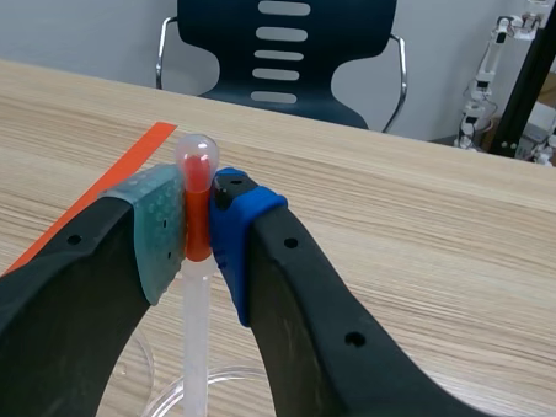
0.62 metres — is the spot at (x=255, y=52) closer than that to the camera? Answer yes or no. no
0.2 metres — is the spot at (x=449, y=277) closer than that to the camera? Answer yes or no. no
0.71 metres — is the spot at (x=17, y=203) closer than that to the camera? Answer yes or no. yes
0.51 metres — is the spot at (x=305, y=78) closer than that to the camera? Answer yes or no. no
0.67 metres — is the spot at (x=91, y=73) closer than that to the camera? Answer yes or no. no
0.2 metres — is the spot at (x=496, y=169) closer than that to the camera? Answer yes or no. no
